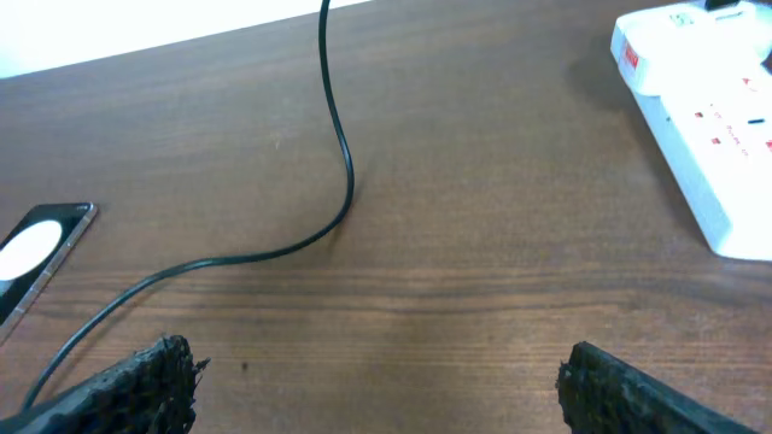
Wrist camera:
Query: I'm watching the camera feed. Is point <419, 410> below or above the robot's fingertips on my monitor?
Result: In the photo, point <419, 410> is below the robot's fingertips.
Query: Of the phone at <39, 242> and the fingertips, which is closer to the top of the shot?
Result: The phone at <39, 242> is closer to the top edge than the fingertips.
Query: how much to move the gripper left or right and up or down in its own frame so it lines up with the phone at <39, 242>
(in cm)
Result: Move the gripper 27.8cm to the left and 7.8cm down.
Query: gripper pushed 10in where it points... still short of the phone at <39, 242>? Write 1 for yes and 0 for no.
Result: 0
